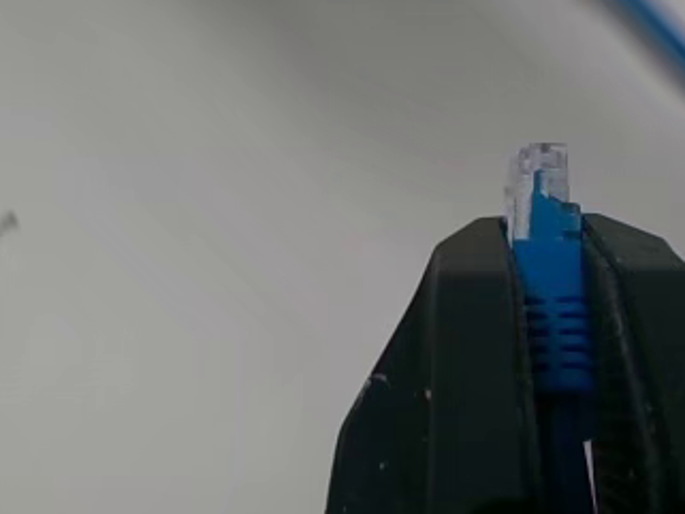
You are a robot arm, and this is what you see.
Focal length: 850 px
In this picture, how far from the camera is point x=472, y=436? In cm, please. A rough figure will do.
6 cm
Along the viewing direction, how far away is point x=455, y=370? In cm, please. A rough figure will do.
7 cm
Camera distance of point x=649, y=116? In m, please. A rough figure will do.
0.18 m
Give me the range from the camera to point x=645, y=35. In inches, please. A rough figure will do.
7 in
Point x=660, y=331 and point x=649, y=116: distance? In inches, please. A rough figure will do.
5 in
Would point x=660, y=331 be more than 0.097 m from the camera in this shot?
No
